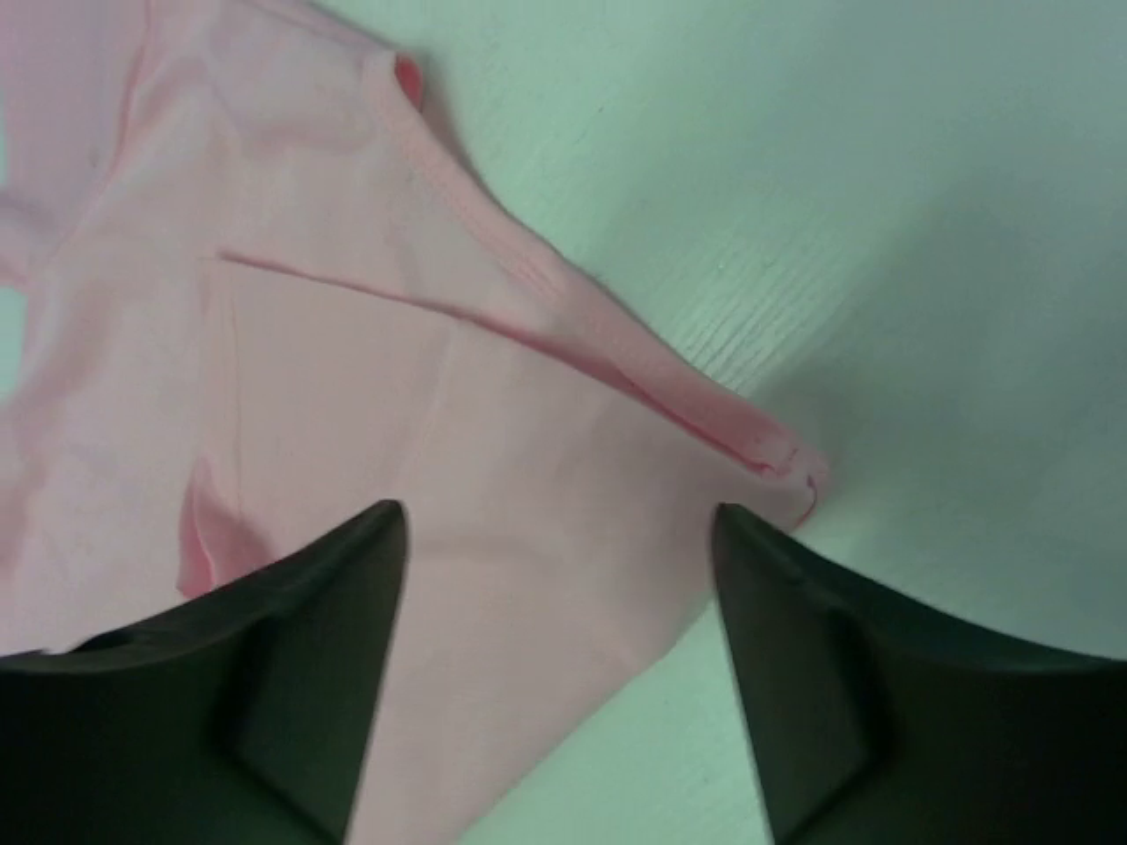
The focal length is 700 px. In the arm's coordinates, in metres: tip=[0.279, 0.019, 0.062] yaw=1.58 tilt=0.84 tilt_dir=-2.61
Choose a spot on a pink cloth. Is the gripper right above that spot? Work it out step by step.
Pink cloth: pixel (294, 326)
Spot straight below the gripper: (652, 454)
Gap right in the image ≈ -0.147 m
Gap up in the image ≈ 0.034 m
Image right, in the arm's axes = (cos(yaw), sin(yaw)) = (cos(1.58), sin(1.58)) = (-0.009, 1.000)
Image up, in the arm's axes = (-sin(yaw), cos(yaw)) = (-1.000, -0.009)
Move = gap right × image right + gap up × image up = -0.147 × (-0.009, 1.000) + 0.034 × (-1.000, -0.009) = (-0.033, -0.147) m
Target = tip + move = (0.279, 0.019) + (-0.033, -0.147) = (0.246, -0.128) m
Distance to move = √((-0.033)² + (-0.147)²) = 0.151 m
Lined up (within 0.02 m)? 0.151 ≥ 0.02, so no
